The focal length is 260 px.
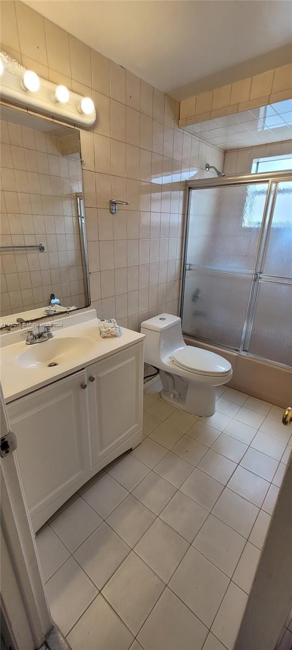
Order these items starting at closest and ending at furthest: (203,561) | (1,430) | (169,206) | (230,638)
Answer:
(1,430) → (230,638) → (203,561) → (169,206)

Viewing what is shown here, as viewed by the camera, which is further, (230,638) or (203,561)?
(203,561)

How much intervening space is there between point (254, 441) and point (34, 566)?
58.9 inches

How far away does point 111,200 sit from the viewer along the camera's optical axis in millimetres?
1607

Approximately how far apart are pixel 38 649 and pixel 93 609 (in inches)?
9.0

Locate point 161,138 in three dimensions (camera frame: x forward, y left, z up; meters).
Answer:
(1.85, -0.11, 1.32)

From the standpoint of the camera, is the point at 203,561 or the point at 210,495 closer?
the point at 203,561

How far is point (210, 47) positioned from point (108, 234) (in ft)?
3.51

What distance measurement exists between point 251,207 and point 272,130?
0.61m

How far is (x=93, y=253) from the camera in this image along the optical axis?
1.60 m

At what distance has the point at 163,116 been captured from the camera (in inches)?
71.6

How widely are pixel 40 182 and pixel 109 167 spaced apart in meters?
0.47

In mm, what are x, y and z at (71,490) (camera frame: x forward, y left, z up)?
(1325, 379, -835)

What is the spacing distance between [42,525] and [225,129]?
2.77 m

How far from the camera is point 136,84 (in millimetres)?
1584

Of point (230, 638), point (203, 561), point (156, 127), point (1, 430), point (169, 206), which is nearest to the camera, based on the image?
point (1, 430)

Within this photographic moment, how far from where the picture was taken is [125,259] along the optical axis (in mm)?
1829

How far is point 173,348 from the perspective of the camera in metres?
2.14

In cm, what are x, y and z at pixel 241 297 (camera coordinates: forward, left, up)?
(223, -81, 24)

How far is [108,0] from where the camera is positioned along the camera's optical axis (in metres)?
1.09

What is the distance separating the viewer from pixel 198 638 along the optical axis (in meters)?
0.93

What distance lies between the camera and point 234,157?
99.7 inches
